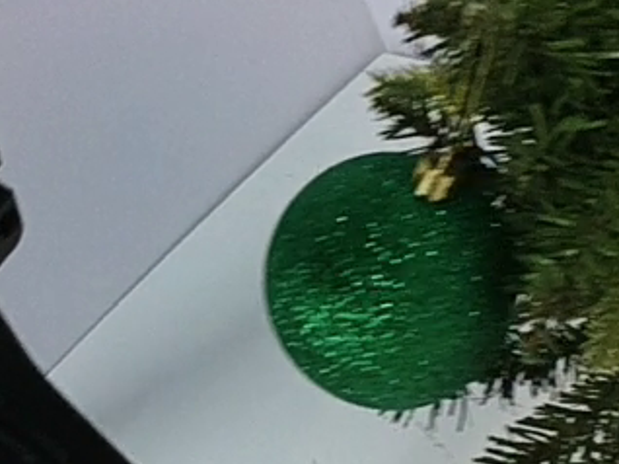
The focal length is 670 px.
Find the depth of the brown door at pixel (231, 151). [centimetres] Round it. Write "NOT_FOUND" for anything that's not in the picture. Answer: NOT_FOUND
